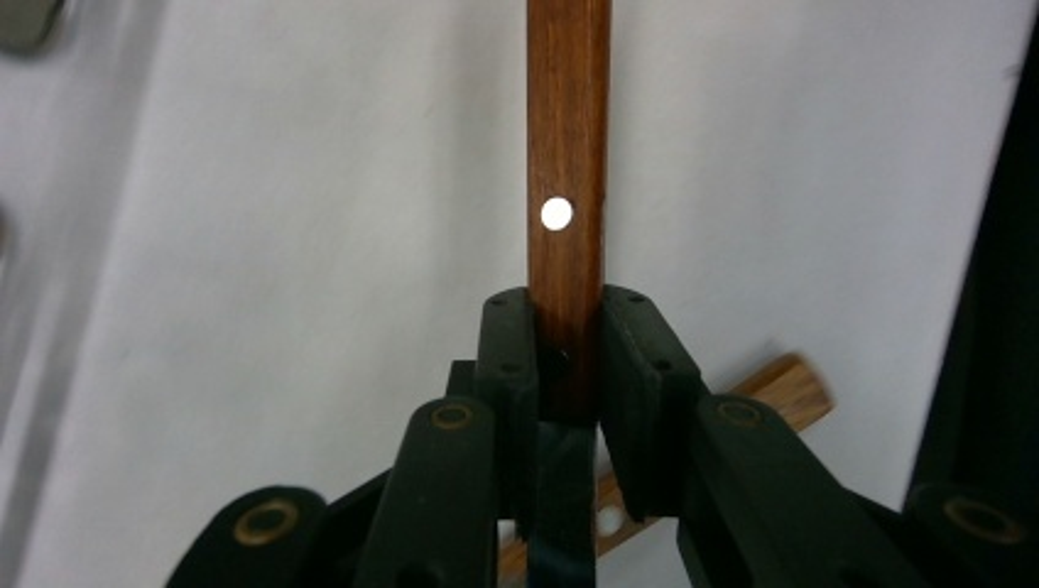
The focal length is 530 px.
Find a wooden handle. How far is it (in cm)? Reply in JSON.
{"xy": [552, 167], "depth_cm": 8.2}
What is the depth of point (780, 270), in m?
0.134
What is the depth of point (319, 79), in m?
0.135
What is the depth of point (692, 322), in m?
0.134
